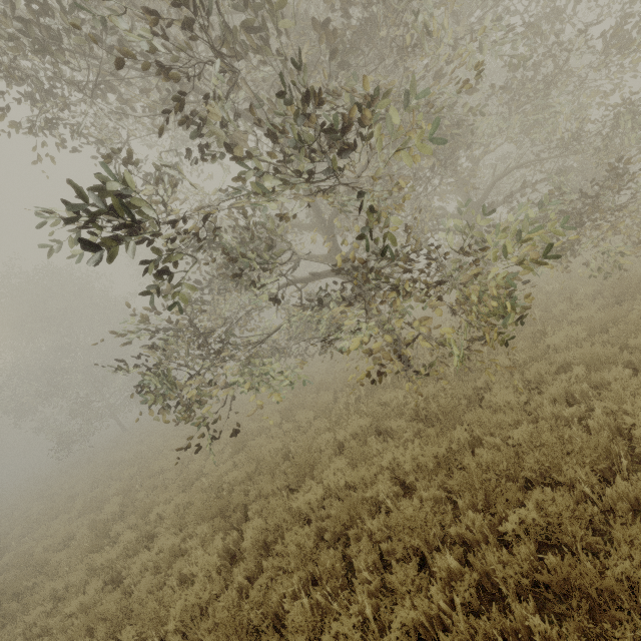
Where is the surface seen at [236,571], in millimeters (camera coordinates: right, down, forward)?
(-1411, 4232, 5406)

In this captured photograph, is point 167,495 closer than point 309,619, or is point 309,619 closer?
point 309,619

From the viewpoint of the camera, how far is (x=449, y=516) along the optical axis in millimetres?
4633

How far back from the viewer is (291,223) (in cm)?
1062

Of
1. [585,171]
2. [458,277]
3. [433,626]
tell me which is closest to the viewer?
[433,626]

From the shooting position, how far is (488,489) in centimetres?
449

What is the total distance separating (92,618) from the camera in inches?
224

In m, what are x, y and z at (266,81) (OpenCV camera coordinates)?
(-1.04, -4.64, 6.23)

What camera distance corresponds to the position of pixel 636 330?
632cm

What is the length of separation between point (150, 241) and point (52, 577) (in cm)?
1064

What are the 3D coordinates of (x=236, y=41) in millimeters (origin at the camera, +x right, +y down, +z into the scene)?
(-1061, -3539, 4066)

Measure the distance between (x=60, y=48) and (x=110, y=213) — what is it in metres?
3.24

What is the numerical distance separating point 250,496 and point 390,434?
11.7 ft

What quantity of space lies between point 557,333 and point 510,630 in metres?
6.35

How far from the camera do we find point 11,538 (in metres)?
13.5

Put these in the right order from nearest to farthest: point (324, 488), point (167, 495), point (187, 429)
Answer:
point (324, 488) < point (167, 495) < point (187, 429)

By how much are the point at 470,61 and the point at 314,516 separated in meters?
9.29

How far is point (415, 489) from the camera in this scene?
5.54 meters

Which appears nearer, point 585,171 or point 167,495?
point 167,495

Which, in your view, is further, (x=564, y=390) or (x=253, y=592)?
(x=564, y=390)

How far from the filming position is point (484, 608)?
331 cm

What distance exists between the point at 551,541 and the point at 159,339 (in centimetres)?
773

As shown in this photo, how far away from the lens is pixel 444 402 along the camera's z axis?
6645 mm
